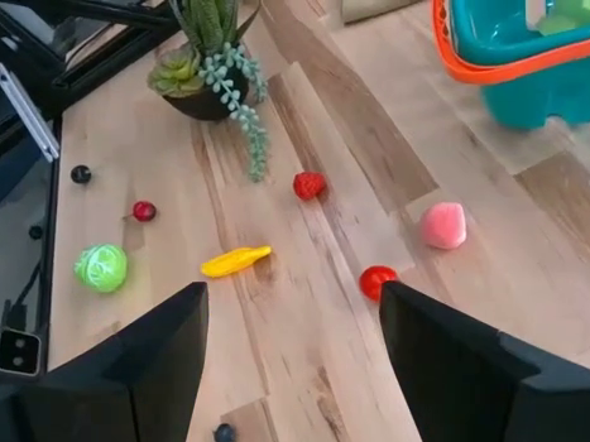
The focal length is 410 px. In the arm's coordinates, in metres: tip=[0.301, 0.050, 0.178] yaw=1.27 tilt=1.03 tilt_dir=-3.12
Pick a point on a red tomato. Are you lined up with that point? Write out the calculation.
Red tomato: pixel (372, 278)
Going straight down, the gripper lands at: (422, 410)
Gap right in the image ≈ -0.013 m
Gap up in the image ≈ 0.082 m
Image right, in the arm's axes = (cos(yaw), sin(yaw)) = (cos(1.27), sin(1.27)) = (0.296, 0.955)
Image up, in the arm's axes = (-sin(yaw), cos(yaw)) = (-0.955, 0.296)
Move = gap right × image right + gap up × image up = -0.013 × (0.296, 0.955) + 0.082 × (-0.955, 0.296) = (-0.082, 0.012) m
Target = tip + move = (0.301, 0.050) + (-0.082, 0.012) = (0.219, 0.062) m
Distance to move = √((-0.082)² + 0.012²) = 0.083 m
Lined up (within 0.02 m)? 0.083 ≥ 0.02, so no
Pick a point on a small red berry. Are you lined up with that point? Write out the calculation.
Small red berry: pixel (310, 181)
Going straight down, the gripper lands at: (422, 410)
Gap right in the image ≈ -0.049 m
Gap up in the image ≈ 0.179 m
Image right, in the arm's axes = (cos(yaw), sin(yaw)) = (cos(1.27), sin(1.27)) = (0.296, 0.955)
Image up, in the arm's axes = (-sin(yaw), cos(yaw)) = (-0.955, 0.296)
Move = gap right × image right + gap up × image up = -0.049 × (0.296, 0.955) + 0.179 × (-0.955, 0.296) = (-0.185, 0.006) m
Target = tip + move = (0.301, 0.050) + (-0.185, 0.006) = (0.116, 0.056) m
Distance to move = √((-0.185)² + 0.006²) = 0.185 m
Lined up (within 0.02 m)? 0.185 ≥ 0.02, so no
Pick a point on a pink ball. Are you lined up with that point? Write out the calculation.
Pink ball: pixel (445, 216)
Going straight down, the gripper lands at: (422, 410)
Gap right in the image ≈ 0.042 m
Gap up in the image ≈ 0.109 m
Image right, in the arm's axes = (cos(yaw), sin(yaw)) = (cos(1.27), sin(1.27)) = (0.296, 0.955)
Image up, in the arm's axes = (-sin(yaw), cos(yaw)) = (-0.955, 0.296)
Move = gap right × image right + gap up × image up = 0.042 × (0.296, 0.955) + 0.109 × (-0.955, 0.296) = (-0.092, 0.072) m
Target = tip + move = (0.301, 0.050) + (-0.092, 0.072) = (0.209, 0.122) m
Distance to move = √((-0.092)² + 0.072²) = 0.117 m
Lined up (within 0.02 m)? 0.117 ≥ 0.02, so no
